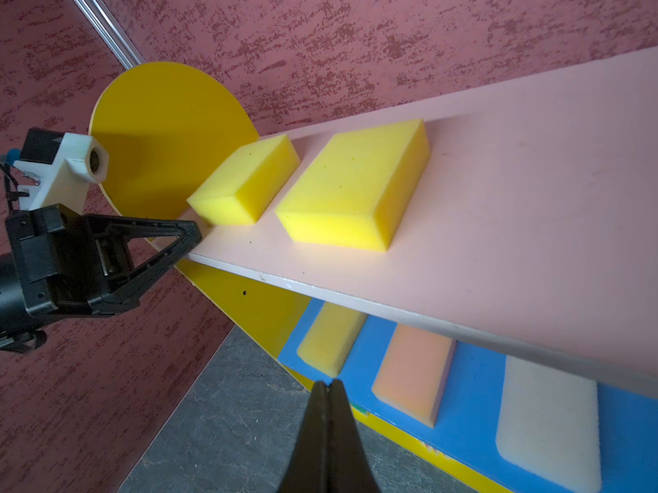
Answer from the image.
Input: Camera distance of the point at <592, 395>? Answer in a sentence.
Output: The point at <592, 395> is at a depth of 25.9 cm.
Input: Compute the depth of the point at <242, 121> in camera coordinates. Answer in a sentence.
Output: Along the camera's viewing axis, the point at <242, 121> is 37.7 cm out.
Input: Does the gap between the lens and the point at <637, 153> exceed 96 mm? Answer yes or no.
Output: yes
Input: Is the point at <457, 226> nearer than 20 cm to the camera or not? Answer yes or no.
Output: yes
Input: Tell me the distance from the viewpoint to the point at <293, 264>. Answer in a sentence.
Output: The camera sees the point at <293, 264> at a depth of 17.3 cm.
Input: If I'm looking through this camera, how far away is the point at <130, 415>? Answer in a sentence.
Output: The point at <130, 415> has a depth from the camera of 65.3 cm.
